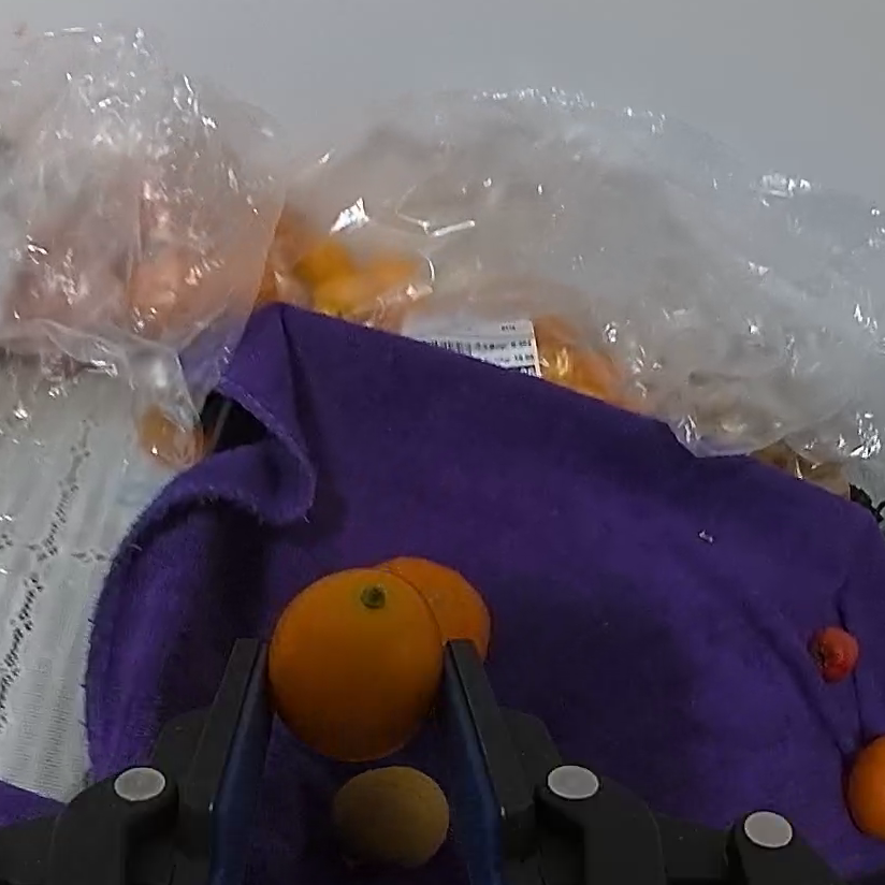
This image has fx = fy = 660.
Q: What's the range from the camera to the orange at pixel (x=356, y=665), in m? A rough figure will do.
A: Maybe 0.11 m.
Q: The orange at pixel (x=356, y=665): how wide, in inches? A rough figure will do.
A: Something like 1 in.
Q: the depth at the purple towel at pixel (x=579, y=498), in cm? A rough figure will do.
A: About 25 cm.
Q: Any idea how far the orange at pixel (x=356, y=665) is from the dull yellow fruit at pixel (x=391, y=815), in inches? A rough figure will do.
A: Estimated: 2 in.
